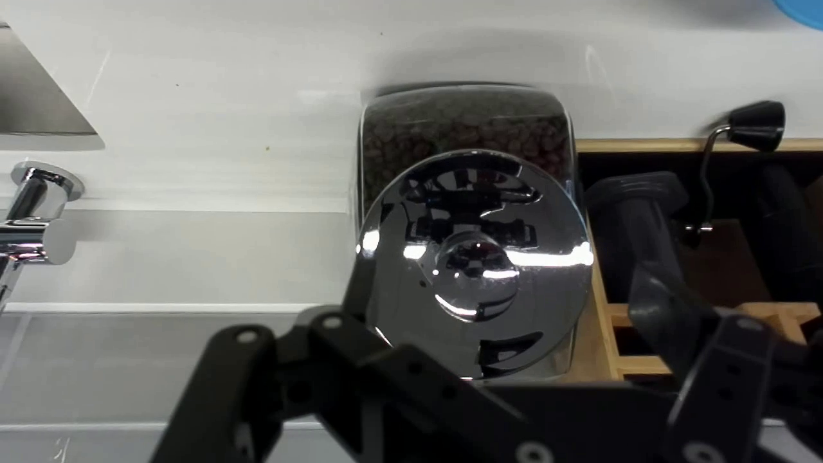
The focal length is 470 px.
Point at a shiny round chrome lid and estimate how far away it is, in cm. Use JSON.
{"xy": [472, 245], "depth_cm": 24.5}
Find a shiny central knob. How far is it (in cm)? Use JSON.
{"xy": [476, 274], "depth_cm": 24.6}
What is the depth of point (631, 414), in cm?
8.8
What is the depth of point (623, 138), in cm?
39.6
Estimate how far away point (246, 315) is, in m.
0.447
